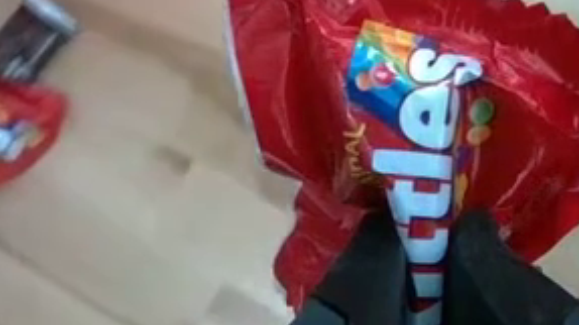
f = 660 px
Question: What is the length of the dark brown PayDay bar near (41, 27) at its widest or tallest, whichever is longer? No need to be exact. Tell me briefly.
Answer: Around 5cm long.

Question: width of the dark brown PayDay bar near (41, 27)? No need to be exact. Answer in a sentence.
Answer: I'd put it at 3cm.

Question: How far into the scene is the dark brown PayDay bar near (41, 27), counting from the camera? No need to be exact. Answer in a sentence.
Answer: The dark brown PayDay bar near (41, 27) sits about 33cm away.

